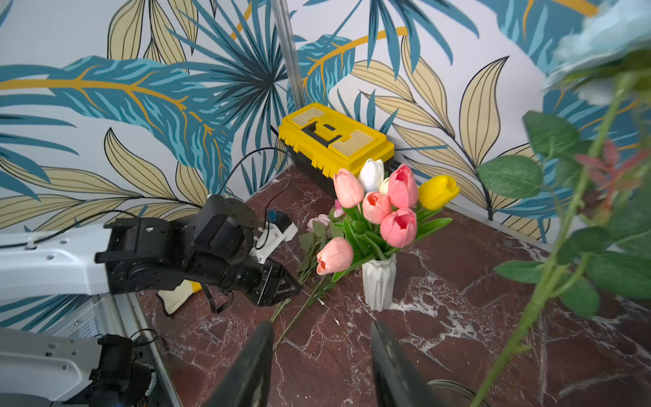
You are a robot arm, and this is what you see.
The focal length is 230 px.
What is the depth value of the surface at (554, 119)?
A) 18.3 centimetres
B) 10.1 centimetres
A
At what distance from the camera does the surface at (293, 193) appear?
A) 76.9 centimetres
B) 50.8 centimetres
A
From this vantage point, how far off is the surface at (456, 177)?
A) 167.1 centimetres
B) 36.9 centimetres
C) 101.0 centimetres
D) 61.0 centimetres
D
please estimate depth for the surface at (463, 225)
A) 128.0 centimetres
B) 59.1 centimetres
B
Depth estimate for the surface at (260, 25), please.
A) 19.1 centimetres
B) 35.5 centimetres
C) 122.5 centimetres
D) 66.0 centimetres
D
